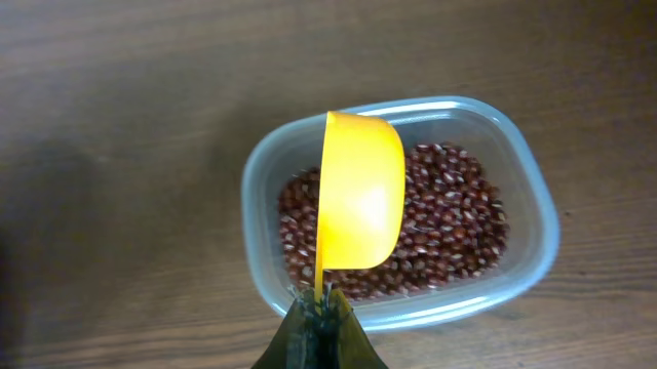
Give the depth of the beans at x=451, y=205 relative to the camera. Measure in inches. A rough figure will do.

8

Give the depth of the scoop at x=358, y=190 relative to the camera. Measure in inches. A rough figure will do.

4

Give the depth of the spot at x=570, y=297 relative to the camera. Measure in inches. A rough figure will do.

9

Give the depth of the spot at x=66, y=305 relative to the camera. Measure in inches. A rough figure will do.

9

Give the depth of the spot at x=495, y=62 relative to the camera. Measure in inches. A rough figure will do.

12

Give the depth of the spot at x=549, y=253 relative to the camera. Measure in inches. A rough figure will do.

6

